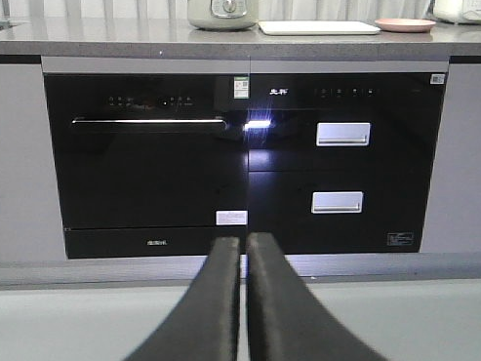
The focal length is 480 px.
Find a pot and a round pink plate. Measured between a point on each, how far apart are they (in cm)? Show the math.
Pot: at (217, 6), depth ≈ 153.6 cm
Round pink plate: at (388, 24), depth ≈ 160.6 cm
Gap across the image ≈ 56.7 cm
Depth gap = 160.6 − 153.6 = 7.0 cm
Distance = √(gap across the image² + depth gap²) = √(56.7² + 7.0²) = 57.1 cm
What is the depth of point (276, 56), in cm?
139.2
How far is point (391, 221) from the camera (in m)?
1.620
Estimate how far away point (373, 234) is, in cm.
163.5
